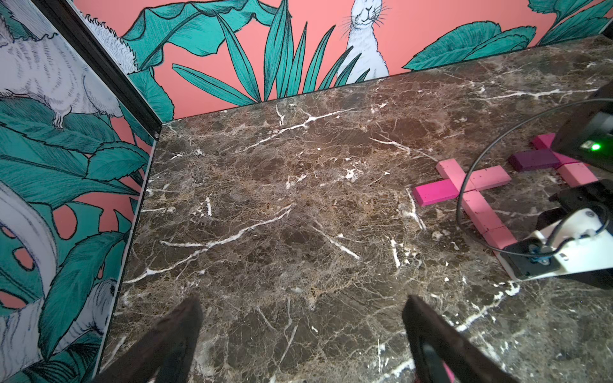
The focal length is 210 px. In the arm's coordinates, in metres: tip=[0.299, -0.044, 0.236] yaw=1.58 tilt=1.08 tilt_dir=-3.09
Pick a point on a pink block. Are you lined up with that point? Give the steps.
Pink block: pixel (437, 192)
Going straight down, the gripper lands at: (317, 332)
Error right in the picture ~ 0.203 m
Error up in the picture ~ 0.174 m
Picture right, in the arm's axes = (cos(yaw), sin(yaw)) = (cos(1.58), sin(1.58)) = (-0.009, 1.000)
Picture up, in the arm's axes = (-sin(yaw), cos(yaw)) = (-1.000, -0.009)
Move = error right * picture right + error up * picture up = 0.203 * (-0.009, 1.000) + 0.174 * (-1.000, -0.009) = (-0.176, 0.201) m
Target = tip + move = (0.299, -0.044) + (-0.176, 0.201) = (0.123, 0.157) m
Length of the move = sqrt((-0.176)**2 + 0.201**2) = 0.267 m
Lined up (within 0.02 m)? 0.267 >= 0.02, so no
